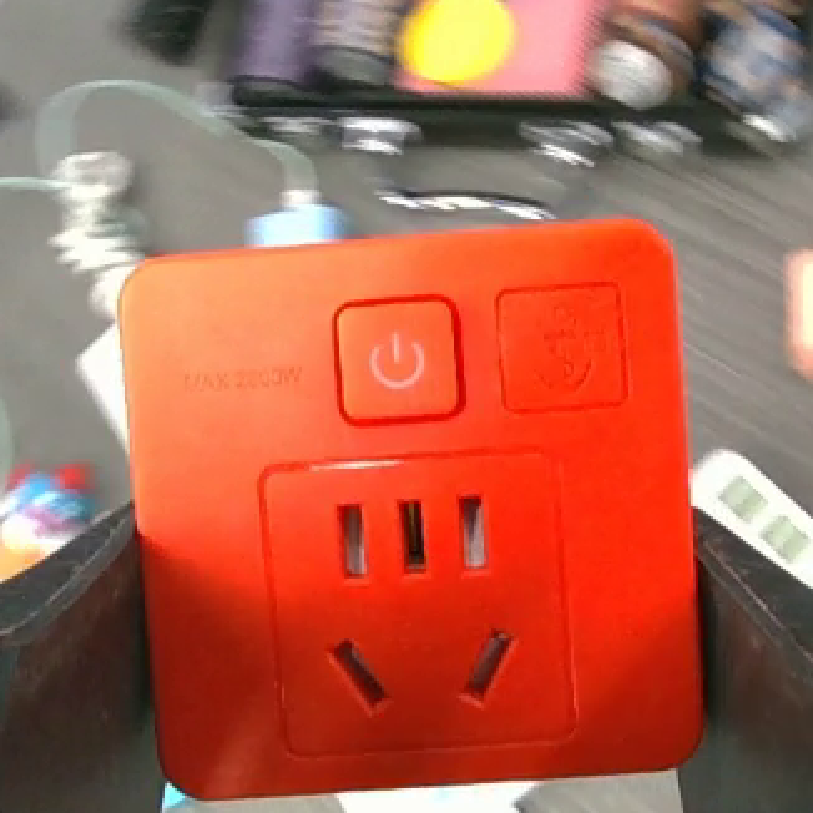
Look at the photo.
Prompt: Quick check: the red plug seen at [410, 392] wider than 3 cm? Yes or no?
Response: yes

